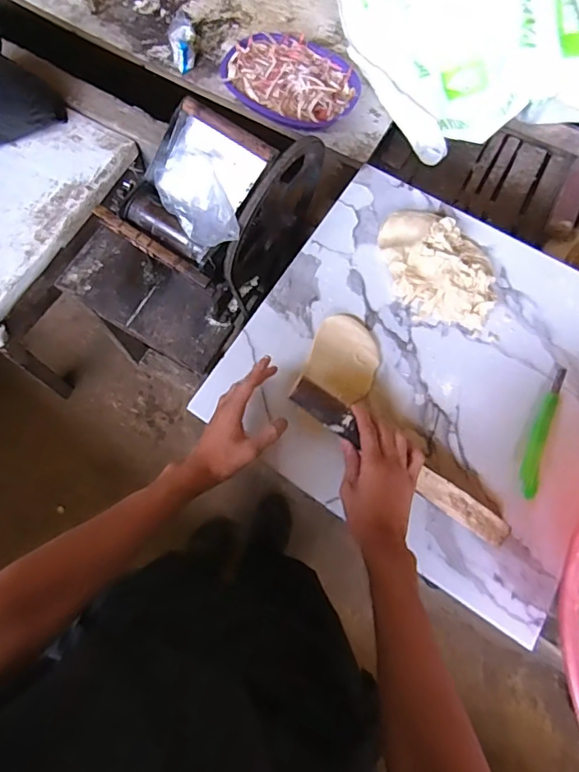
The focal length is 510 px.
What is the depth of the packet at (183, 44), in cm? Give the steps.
Edge pixels: (182, 13), (182, 75)
Physical span ≈ 14.8 cm
Span in pixels = 75 - 13 = 62 px
Depth = focal length × physical span / span in pixels = 510 × 14.8 / 62 = 121.7 cm
